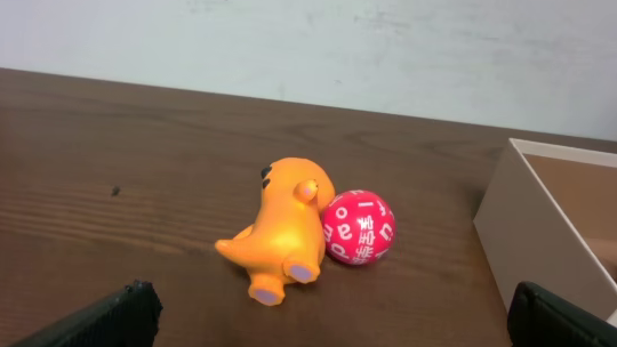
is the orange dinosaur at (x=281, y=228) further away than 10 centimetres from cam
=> Yes.
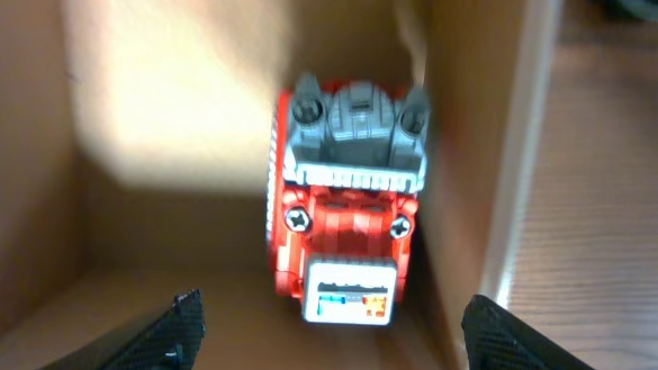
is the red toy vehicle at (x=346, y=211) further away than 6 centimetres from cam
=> Yes.
